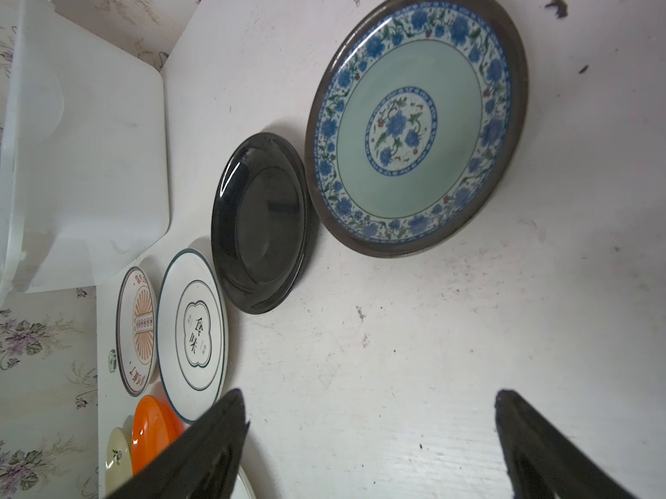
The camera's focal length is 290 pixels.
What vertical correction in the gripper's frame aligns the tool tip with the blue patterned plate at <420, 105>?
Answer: You'd move 7.7 cm up.
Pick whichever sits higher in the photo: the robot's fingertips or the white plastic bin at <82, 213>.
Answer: In the photo, the white plastic bin at <82, 213> appears higher than the robot's fingertips.
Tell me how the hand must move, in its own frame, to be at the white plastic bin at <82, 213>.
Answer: Move the gripper 32.0 cm left, 3.3 cm down and 24.4 cm forward.
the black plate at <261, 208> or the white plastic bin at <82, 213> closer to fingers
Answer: That would be the black plate.
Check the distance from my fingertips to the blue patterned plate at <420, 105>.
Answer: That's about 16.0 cm.
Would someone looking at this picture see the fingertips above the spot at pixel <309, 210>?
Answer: No.
